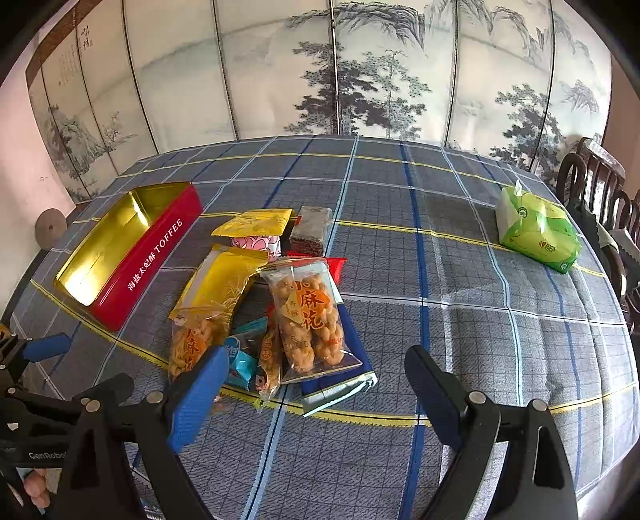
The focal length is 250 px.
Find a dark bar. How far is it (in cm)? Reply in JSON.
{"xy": [312, 229], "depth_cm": 25.3}
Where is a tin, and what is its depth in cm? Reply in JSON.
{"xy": [148, 259], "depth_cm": 25.2}
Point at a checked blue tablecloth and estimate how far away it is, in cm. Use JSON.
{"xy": [460, 320], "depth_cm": 19.9}
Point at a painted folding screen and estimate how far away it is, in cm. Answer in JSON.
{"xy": [320, 67], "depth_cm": 69.4}
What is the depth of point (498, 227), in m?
0.278
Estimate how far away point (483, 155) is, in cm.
85.2
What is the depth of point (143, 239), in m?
0.238
